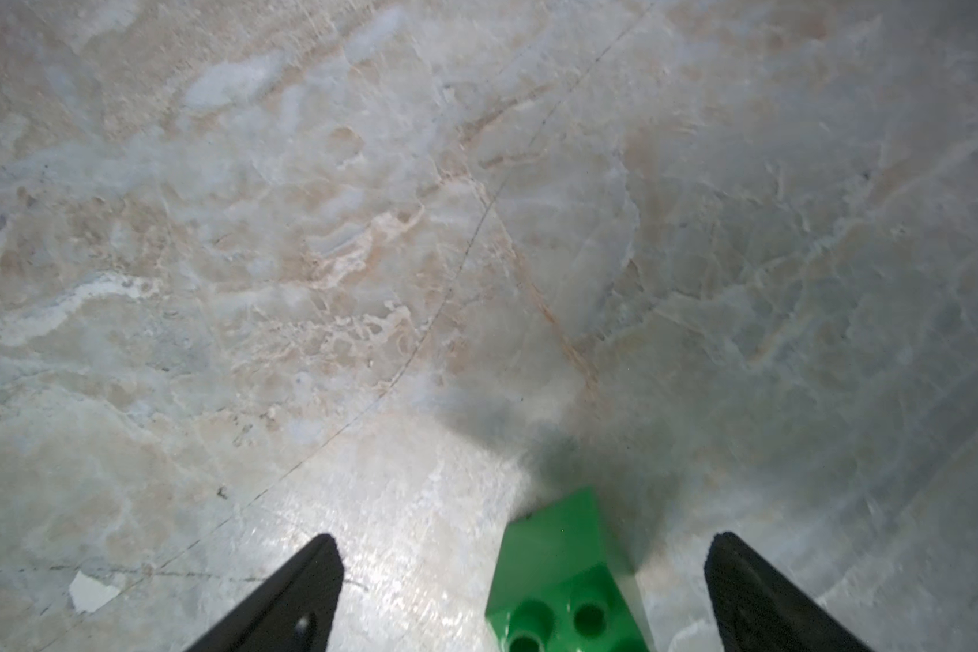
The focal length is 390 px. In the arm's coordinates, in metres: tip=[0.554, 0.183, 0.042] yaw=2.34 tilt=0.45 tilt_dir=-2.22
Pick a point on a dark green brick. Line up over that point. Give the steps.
Dark green brick: at (563, 568)
Going straight down, the gripper lands at: (524, 495)
Offset right in the picture ≈ 0.011 m
Offset up in the picture ≈ -0.003 m
Picture right, in the arm's axes = (cos(yaw), sin(yaw)) = (cos(2.34), sin(2.34)) = (-0.696, 0.718)
Picture up, in the arm's axes = (-sin(yaw), cos(yaw)) = (-0.718, -0.696)
Move = offset right · picture right + offset up · picture up = 0.011 · (-0.696, 0.718) + (-0.003) · (-0.718, -0.696) = (-0.006, 0.010) m
Target = tip + move = (0.554, 0.183) + (-0.006, 0.010) = (0.548, 0.193) m
Length of the move = √((-0.006)² + 0.010²) = 0.012 m
Lined up to begin with (within 0.02 m)? 0.012 < 0.02, so yes
